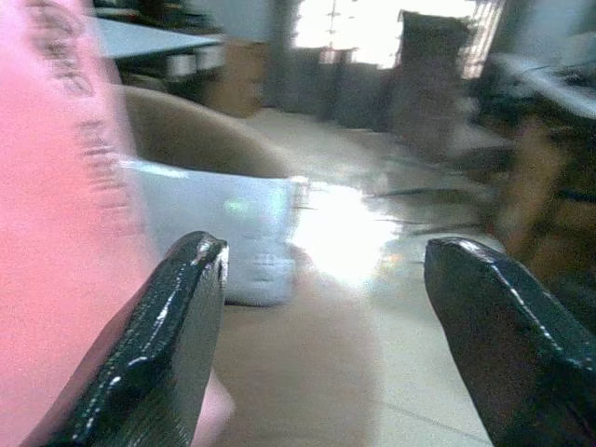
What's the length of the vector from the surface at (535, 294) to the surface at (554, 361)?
About 1.3 cm
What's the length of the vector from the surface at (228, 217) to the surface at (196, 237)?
About 52.2 cm
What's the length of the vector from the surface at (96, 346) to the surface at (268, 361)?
About 52.3 cm
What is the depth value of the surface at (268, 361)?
About 55.1 cm
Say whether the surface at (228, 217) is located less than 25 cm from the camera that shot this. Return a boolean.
False
